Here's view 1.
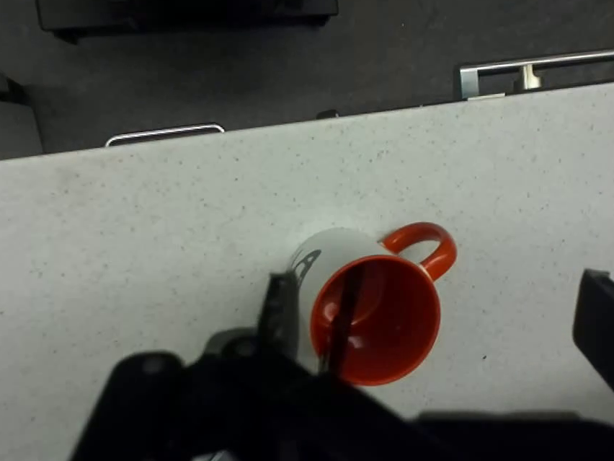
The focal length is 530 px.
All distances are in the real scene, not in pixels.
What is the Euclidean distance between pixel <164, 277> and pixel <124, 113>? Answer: ~95 cm
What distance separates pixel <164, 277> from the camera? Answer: ~39 cm
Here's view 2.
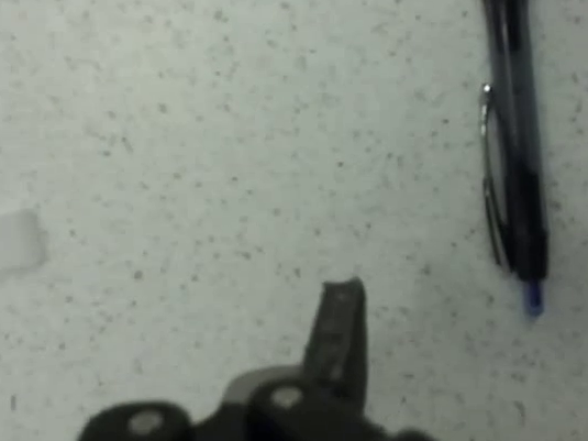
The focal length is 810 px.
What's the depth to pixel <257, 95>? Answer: ~21 cm
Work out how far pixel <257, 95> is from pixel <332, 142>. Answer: ~2 cm
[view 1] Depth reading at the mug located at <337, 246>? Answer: ~36 cm
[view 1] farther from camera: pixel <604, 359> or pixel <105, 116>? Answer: Pixel <105, 116>
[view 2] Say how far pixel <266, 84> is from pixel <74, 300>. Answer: ~8 cm
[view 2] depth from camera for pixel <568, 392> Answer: ~22 cm
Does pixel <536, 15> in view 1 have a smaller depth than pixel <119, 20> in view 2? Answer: No
